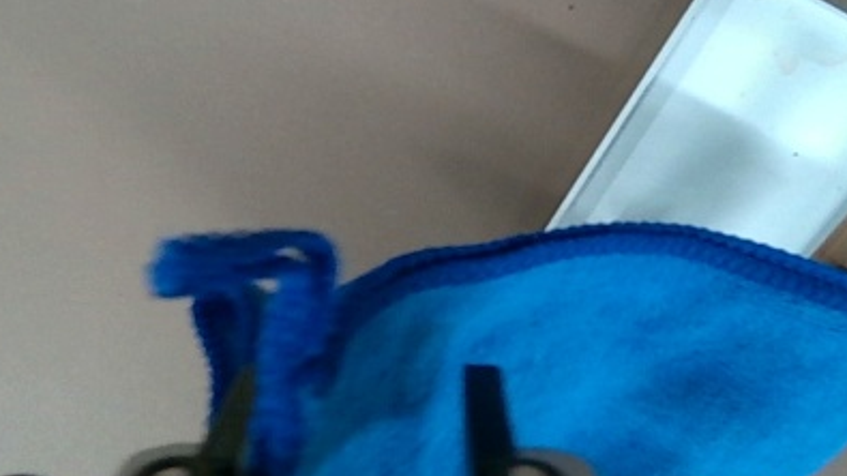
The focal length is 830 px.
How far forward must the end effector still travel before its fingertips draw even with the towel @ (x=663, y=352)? 3.2 cm
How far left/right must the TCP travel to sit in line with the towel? 6.7 cm right
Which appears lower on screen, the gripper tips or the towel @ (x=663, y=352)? the gripper tips
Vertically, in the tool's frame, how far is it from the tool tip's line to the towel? 0.7 cm up
